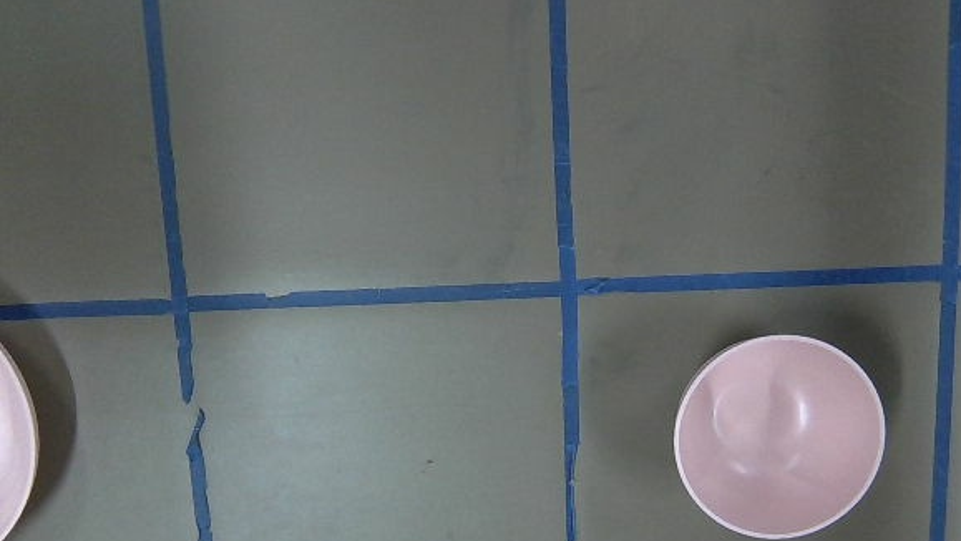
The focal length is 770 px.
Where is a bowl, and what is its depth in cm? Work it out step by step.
Position in the image: (780, 422)
Opposite edges: (780, 336), (780, 538)
Size in pixels = 538 - 336 = 202 px
Physical size ≈ 11.8 cm
Distance = focal length * physical size / size in pixels = 770 * 11.8 / 202 = 45.0 cm
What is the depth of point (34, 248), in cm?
47.4
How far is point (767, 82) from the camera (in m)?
0.46
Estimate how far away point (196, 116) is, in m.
0.46
